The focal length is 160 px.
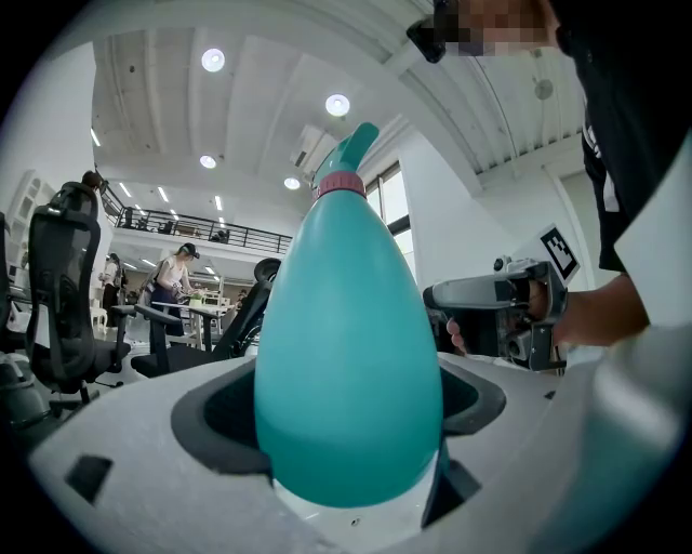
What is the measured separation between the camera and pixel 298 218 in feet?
18.720

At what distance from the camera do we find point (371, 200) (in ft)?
9.631

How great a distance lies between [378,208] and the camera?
9.075 ft

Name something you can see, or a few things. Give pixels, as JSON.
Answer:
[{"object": "pink collar", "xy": [341, 182]}, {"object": "teal spray bottle", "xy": [346, 346]}]
